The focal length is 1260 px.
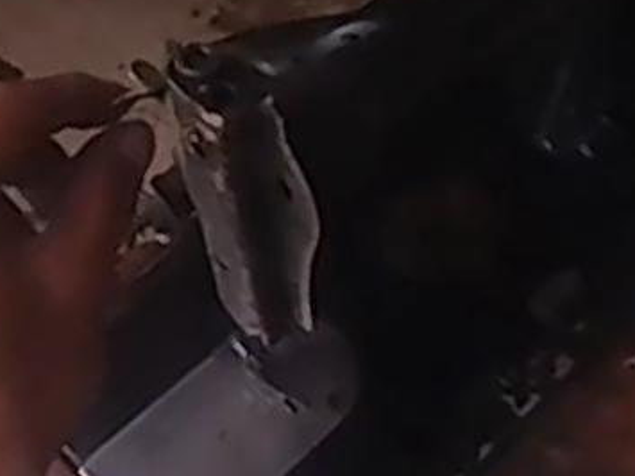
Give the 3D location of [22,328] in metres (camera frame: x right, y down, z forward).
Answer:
(-0.080, 0.024, 0.354)

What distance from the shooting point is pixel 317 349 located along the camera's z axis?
21.69 inches

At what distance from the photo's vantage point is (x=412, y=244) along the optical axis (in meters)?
0.575

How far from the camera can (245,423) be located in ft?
1.768

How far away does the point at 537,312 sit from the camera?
55.8cm

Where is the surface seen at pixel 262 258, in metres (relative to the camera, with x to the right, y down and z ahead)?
(-0.019, 0.007, 0.451)

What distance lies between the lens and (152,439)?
21.20 inches

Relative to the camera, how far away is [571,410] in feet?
1.741

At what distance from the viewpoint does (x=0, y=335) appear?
35.0cm

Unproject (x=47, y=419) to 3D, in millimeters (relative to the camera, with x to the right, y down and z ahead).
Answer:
(-73, 49, 359)

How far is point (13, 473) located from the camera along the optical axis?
35.2 centimetres

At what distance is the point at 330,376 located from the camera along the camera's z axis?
0.545m
